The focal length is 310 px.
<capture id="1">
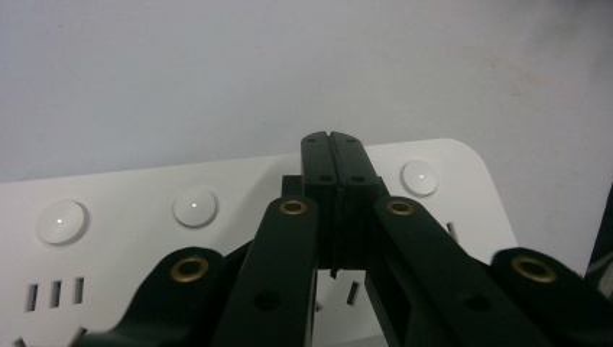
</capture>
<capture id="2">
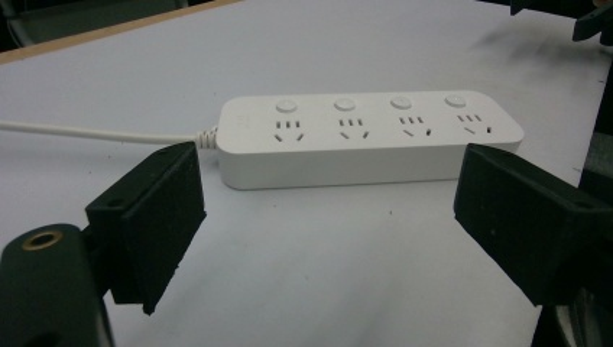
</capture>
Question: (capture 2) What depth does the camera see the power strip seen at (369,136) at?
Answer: About 7.9 inches

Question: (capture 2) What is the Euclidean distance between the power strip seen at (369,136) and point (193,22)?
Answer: About 15.3 inches

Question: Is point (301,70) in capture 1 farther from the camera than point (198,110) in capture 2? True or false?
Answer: False

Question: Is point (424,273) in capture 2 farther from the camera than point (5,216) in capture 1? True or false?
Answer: True

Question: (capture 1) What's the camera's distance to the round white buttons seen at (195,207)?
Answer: About 4.2 inches

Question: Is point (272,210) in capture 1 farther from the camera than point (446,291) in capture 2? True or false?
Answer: False

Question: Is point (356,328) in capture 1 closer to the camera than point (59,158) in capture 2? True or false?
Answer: True

